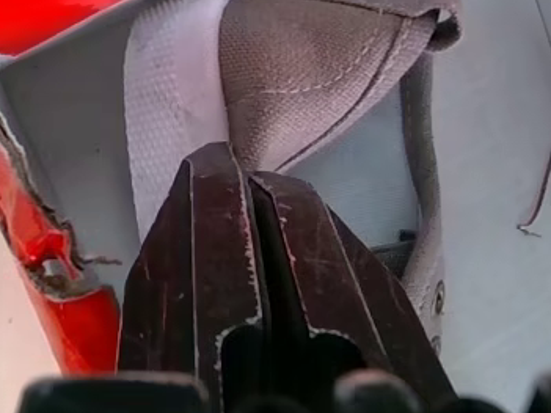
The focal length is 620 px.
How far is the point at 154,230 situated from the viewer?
78 millimetres

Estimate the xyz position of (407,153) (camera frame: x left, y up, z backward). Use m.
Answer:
(-0.032, 0.013, -0.157)

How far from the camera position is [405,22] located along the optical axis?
143 millimetres

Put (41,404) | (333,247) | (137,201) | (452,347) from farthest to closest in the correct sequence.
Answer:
(452,347) > (137,201) > (333,247) > (41,404)

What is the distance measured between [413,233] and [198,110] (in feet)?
0.231

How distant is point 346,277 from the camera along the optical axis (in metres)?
0.071

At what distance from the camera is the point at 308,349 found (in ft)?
0.209

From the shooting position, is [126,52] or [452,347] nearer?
[126,52]

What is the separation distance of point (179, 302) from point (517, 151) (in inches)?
5.36

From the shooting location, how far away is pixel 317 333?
0.063m

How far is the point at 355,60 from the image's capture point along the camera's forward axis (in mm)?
132

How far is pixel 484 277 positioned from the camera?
0.175 m

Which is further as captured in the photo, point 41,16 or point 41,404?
point 41,16

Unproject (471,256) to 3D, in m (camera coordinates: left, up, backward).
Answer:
(-0.051, -0.013, -0.171)

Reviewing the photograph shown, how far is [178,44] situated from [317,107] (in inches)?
1.21

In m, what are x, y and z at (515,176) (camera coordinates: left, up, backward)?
(-0.064, 0.008, -0.176)

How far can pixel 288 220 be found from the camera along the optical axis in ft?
0.249

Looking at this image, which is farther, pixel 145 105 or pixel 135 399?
pixel 145 105

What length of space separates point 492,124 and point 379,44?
50mm

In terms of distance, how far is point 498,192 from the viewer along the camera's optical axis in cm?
17.3

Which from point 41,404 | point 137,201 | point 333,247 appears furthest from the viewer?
point 137,201

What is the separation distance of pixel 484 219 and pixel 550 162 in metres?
0.028

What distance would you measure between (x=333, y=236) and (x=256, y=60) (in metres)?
0.057
